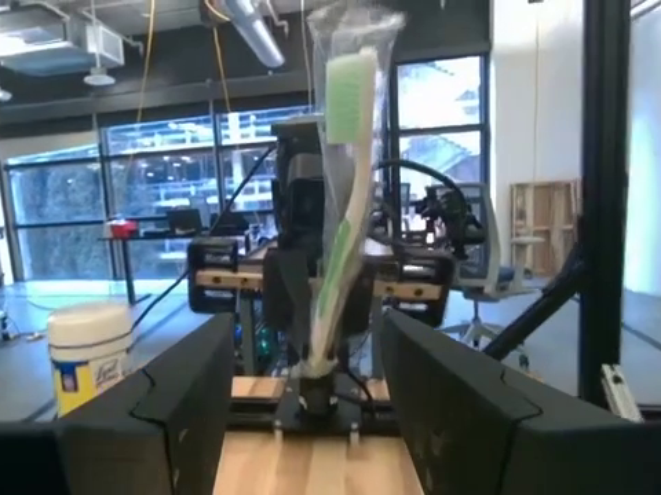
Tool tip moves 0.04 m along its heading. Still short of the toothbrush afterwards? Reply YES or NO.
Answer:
YES
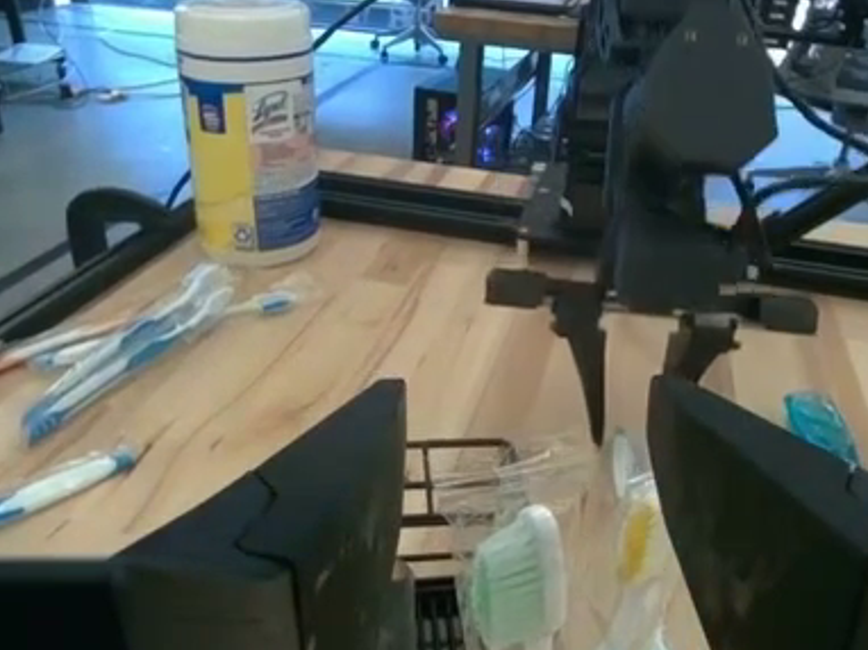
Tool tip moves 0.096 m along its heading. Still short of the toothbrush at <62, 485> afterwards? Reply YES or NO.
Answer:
YES
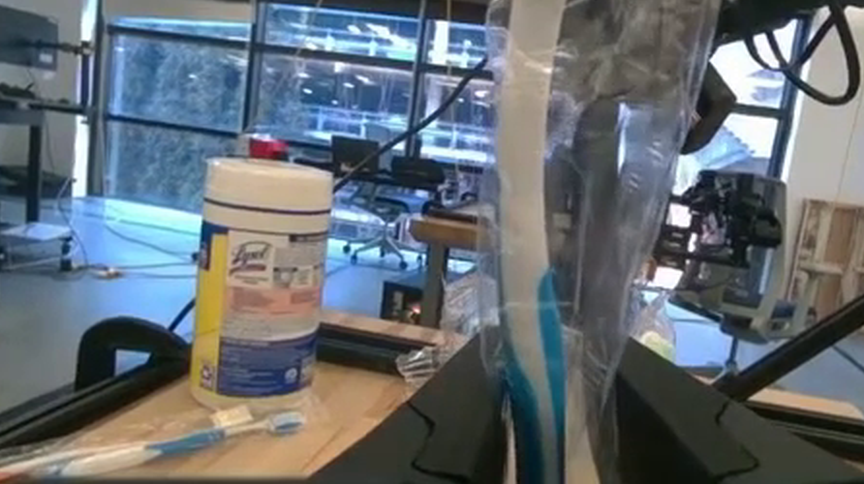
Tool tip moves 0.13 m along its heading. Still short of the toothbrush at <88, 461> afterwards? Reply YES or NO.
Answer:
YES
